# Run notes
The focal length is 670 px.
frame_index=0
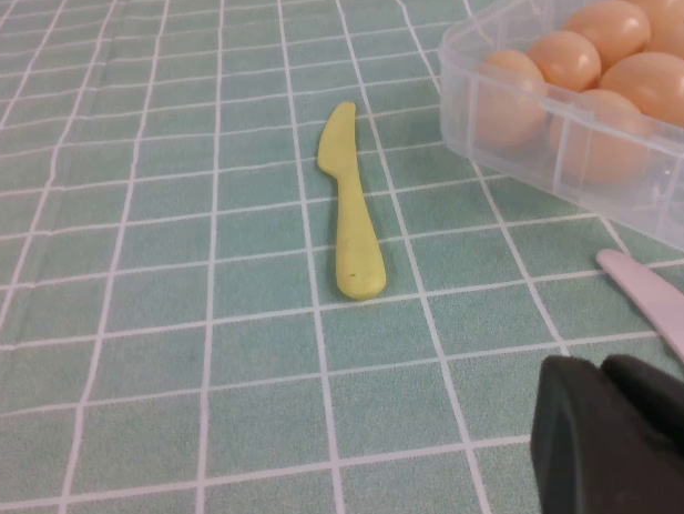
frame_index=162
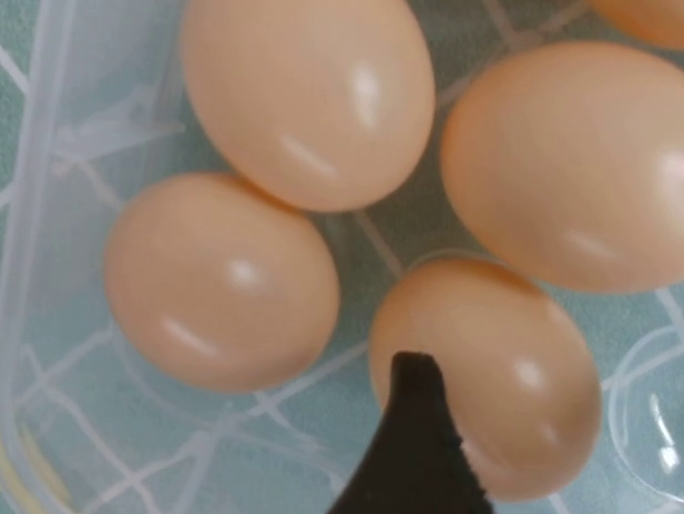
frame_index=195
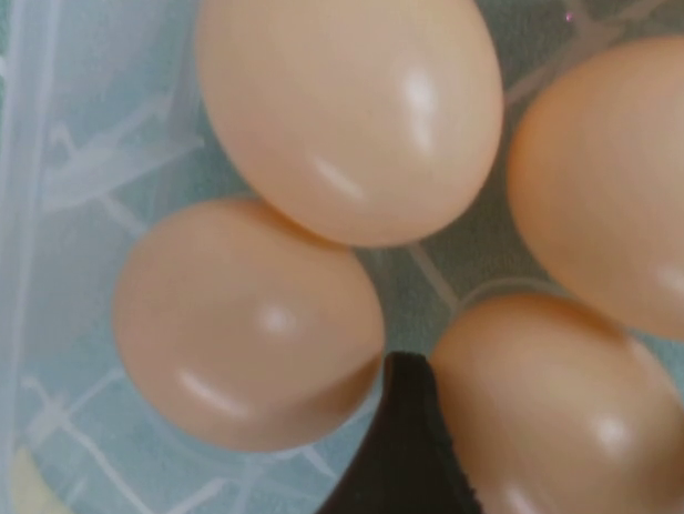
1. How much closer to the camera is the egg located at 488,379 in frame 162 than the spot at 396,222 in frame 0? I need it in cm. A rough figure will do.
21 cm
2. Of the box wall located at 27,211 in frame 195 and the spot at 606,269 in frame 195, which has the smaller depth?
the spot at 606,269 in frame 195
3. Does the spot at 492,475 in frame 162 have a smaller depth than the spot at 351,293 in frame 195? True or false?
false
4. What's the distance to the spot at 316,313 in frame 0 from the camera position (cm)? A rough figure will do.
29 cm
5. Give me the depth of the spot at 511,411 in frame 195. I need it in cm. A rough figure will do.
10 cm
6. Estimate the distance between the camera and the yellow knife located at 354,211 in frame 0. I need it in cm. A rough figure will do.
33 cm
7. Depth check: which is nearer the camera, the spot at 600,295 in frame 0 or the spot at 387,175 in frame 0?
the spot at 600,295 in frame 0
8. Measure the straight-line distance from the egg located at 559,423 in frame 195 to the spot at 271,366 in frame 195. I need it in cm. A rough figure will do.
4 cm
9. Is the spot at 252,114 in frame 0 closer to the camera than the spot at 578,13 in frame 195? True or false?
false
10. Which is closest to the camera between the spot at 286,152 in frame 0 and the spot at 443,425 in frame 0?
the spot at 443,425 in frame 0
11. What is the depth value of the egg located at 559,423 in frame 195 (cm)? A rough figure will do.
10 cm
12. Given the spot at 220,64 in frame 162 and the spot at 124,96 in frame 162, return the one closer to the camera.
the spot at 220,64 in frame 162
